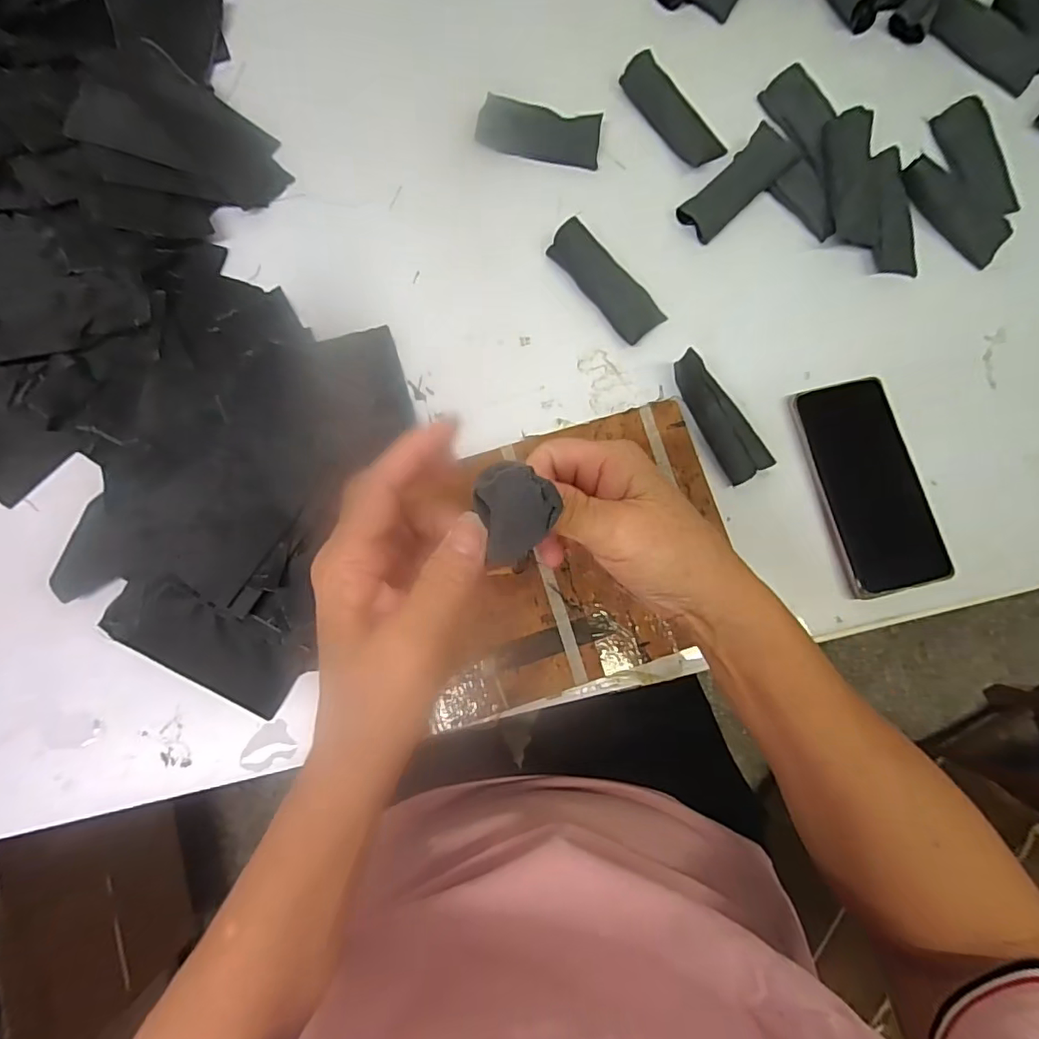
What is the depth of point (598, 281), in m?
0.417
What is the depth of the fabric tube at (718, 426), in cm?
40.4
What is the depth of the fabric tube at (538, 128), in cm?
45.0
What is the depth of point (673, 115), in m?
0.448
